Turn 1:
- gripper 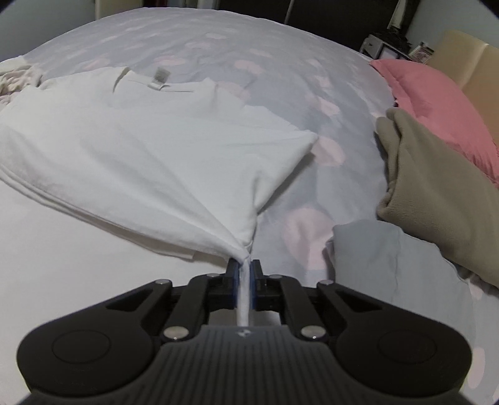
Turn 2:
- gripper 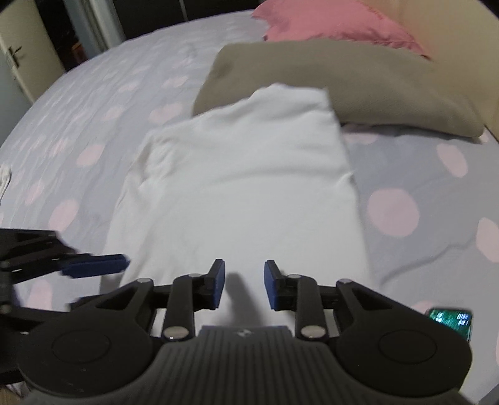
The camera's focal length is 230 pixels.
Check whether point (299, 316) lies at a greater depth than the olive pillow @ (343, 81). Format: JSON {"estimate": false}
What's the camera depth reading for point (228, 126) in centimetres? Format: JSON {"estimate_cm": 27.7}
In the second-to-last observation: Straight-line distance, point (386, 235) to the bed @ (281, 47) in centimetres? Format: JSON {"estimate_cm": 70.0}
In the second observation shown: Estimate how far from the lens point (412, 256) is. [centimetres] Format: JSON {"estimate_cm": 20.7}
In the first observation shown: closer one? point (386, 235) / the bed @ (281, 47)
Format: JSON {"estimate": "point (386, 235)"}
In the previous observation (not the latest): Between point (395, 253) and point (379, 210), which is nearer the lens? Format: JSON {"estimate": "point (395, 253)"}
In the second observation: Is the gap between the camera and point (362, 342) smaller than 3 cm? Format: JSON {"estimate": false}
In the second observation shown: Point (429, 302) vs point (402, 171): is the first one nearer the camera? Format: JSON {"estimate": true}
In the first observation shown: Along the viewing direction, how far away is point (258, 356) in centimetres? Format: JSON {"estimate_cm": 4.8}
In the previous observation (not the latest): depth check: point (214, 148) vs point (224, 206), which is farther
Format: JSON {"estimate": "point (214, 148)"}
